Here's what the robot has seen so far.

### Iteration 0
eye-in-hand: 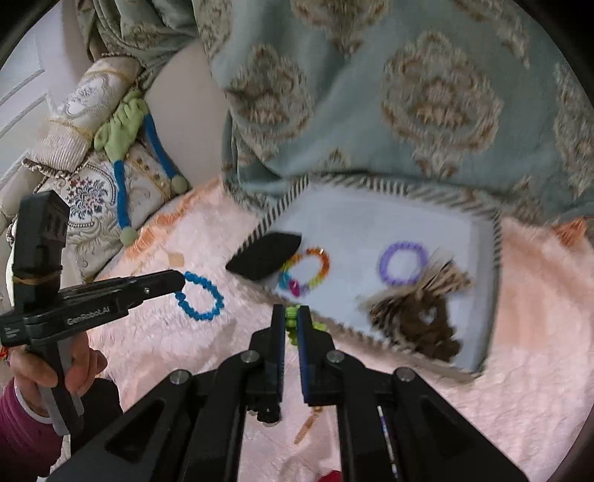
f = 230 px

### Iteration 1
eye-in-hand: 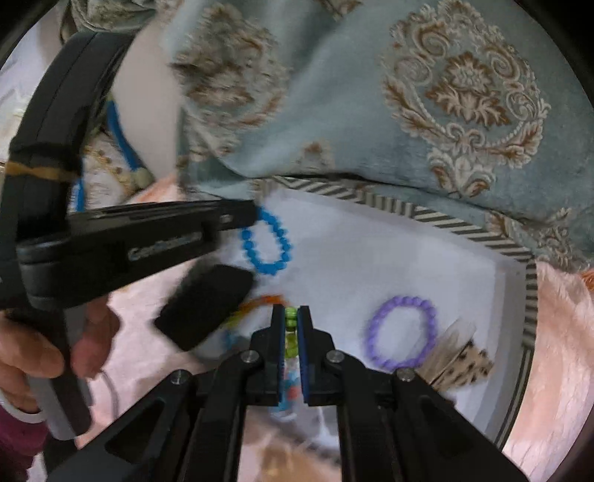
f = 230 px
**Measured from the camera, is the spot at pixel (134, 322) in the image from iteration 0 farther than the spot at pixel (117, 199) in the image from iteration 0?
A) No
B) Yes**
A

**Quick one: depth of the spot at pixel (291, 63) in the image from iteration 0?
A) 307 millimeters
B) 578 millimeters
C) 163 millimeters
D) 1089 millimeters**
A

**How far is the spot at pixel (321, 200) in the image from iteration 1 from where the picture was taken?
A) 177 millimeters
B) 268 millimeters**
B

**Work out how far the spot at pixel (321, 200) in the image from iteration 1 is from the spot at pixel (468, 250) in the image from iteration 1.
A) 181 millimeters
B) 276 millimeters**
A

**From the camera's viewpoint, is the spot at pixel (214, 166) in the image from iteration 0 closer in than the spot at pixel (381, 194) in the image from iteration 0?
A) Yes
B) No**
B

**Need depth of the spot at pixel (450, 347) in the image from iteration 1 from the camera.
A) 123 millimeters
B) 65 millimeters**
A

